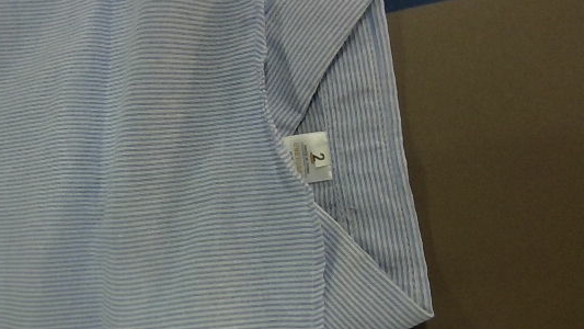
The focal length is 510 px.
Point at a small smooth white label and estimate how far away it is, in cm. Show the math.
Pixel: (310, 149)
Endpoints: (304, 134), (312, 182)
Size in pixels = sqrt((312 - 304)^2 + (182 - 134)^2) = 49 px
Physical size ≈ 2.5 cm
Depth = focal length * physical size / size in pixels = 510 * 2.5 / 49 = 26.0 cm
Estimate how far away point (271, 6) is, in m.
0.28
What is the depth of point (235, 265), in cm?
25.8
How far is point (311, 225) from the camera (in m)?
0.25
